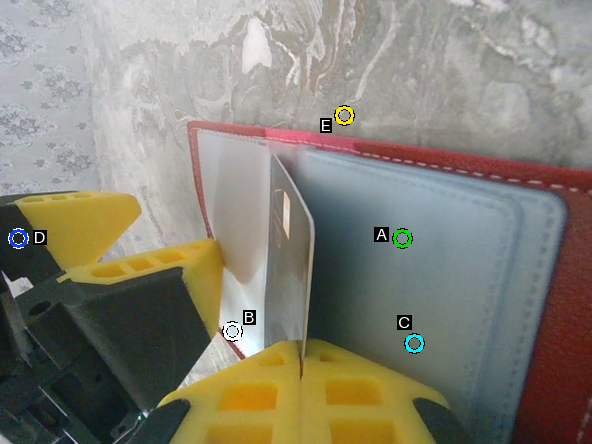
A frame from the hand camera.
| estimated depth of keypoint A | 7.8 cm |
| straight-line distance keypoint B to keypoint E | 12.4 cm |
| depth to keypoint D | 19.3 cm |
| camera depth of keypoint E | 9.3 cm |
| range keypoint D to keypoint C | 21.1 cm |
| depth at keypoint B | 17.6 cm |
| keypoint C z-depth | 7.9 cm |
